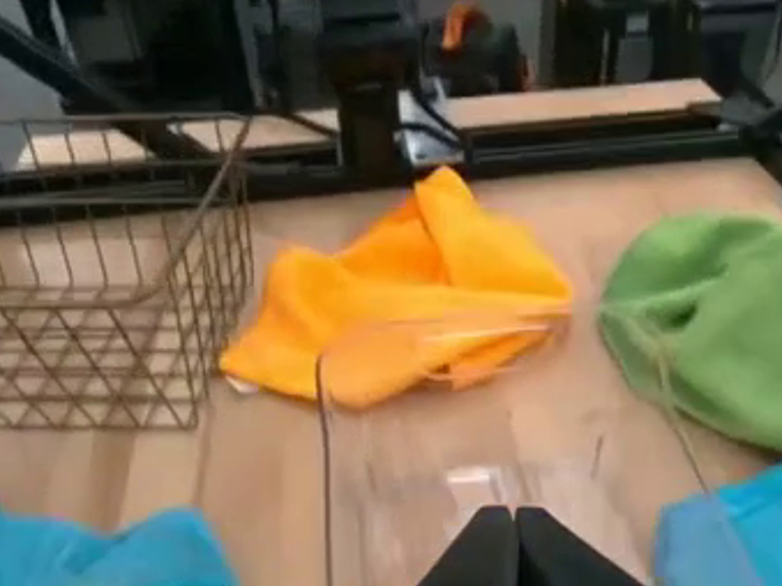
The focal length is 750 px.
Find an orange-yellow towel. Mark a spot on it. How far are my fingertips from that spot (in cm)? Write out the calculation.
Where the fingertips would meet: at (521, 533), depth ≈ 10.9 cm
Orange-yellow towel: at (446, 261), depth ≈ 53.5 cm
Forward = object depth − fingertip depth = 53.5 − 10.9 = 42.6 cm
Right of the fingertips ≈ -1.2 cm
Down from the fingertips ≈ -12.1 cm
Total distance = √(forward² + right² + down²) = √(42.6² + (-1.2)² + (-12.1)²) = 44.3 cm
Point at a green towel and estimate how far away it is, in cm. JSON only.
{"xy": [753, 331], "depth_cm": 44.5}
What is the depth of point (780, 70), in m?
2.891
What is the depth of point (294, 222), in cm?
64.4
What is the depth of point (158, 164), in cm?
65.8
